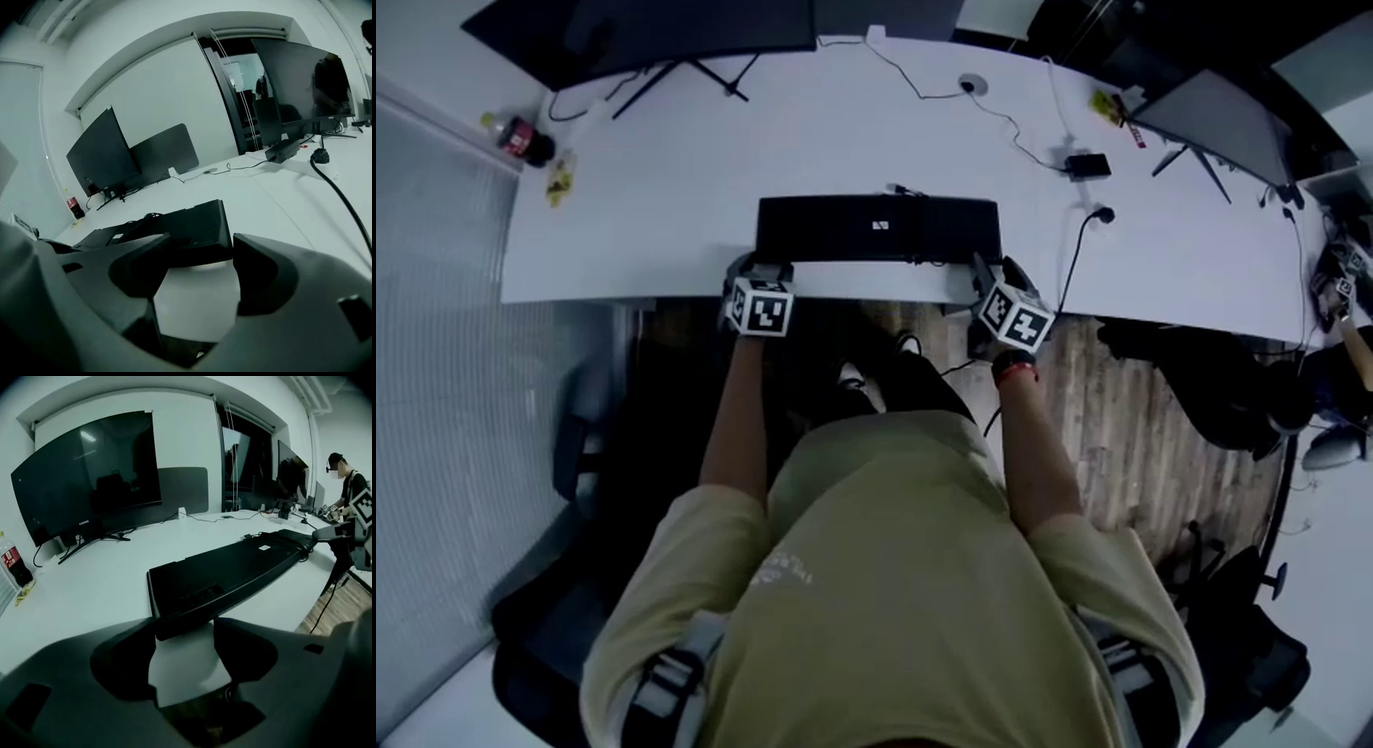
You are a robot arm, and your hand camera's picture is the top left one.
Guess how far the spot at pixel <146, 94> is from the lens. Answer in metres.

0.642 metres

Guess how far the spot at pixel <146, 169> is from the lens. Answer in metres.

0.649 metres

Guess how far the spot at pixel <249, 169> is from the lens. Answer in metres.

0.324 metres

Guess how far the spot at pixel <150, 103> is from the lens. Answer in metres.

0.662 metres

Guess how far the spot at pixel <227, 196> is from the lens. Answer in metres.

0.241 metres

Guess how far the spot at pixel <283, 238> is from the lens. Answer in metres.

0.098 metres

